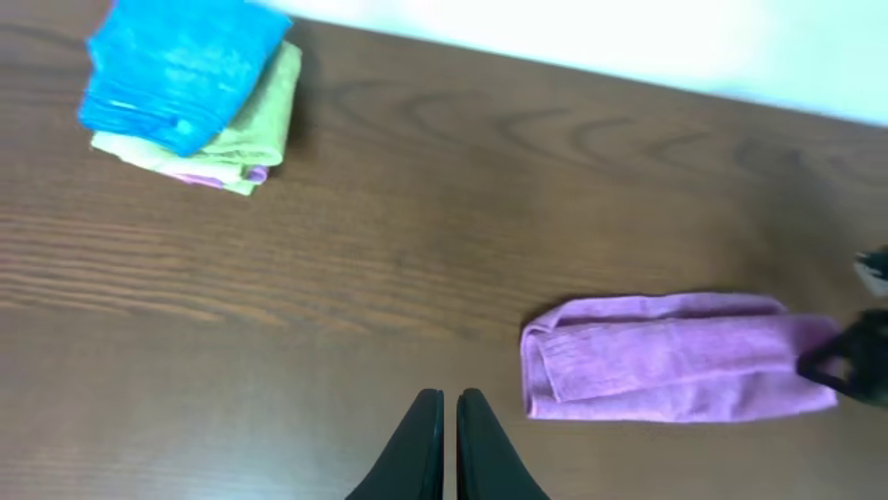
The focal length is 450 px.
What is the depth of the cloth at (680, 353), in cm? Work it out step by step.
True span ~ 13.8 cm
Edge pixels: (680, 295), (680, 421)
Span in pixels = 421 - 295 = 126 px
Depth = focal length * true span / span in pixels = 450 * 13.8 / 126 = 49.3 cm
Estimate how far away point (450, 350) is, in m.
0.448
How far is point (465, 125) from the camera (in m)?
0.528
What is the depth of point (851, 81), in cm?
61.2
